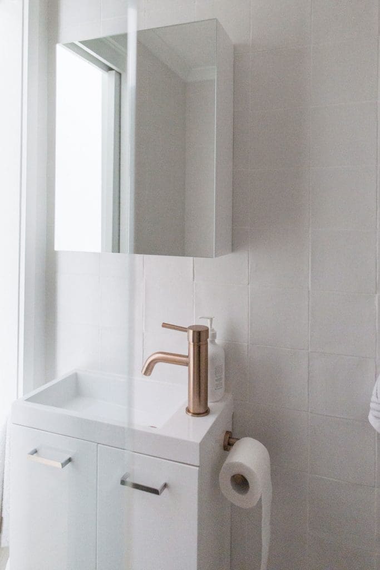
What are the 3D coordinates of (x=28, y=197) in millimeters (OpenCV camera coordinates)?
(-149, -81, 391)

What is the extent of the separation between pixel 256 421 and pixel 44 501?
85 cm

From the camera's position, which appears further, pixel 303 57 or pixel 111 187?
pixel 303 57

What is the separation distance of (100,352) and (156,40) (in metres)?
0.76

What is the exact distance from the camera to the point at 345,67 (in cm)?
108

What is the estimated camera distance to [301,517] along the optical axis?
1191mm

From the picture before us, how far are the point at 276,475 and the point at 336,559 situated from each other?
0.26 meters

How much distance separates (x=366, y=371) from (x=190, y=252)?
0.56 meters

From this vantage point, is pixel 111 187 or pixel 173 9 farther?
pixel 173 9

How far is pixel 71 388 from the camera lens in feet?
1.64

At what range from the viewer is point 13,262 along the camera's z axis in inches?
15.1

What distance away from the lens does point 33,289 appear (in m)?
0.39

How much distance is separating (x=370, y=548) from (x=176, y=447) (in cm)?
63

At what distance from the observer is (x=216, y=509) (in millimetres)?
1117

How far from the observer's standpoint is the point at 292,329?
1172mm

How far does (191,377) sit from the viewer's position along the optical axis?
111 centimetres

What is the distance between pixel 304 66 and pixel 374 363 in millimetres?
806

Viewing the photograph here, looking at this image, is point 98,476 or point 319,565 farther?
point 319,565

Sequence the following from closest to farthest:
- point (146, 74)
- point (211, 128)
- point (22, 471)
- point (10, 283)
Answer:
point (10, 283) → point (22, 471) → point (146, 74) → point (211, 128)

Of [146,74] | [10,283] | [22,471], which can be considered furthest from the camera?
[146,74]

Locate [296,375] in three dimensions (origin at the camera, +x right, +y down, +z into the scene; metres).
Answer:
(0.30, 0.25, 1.18)

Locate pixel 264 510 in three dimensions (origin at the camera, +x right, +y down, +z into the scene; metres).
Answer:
(0.18, 0.55, 1.04)

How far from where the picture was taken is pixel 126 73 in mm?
498
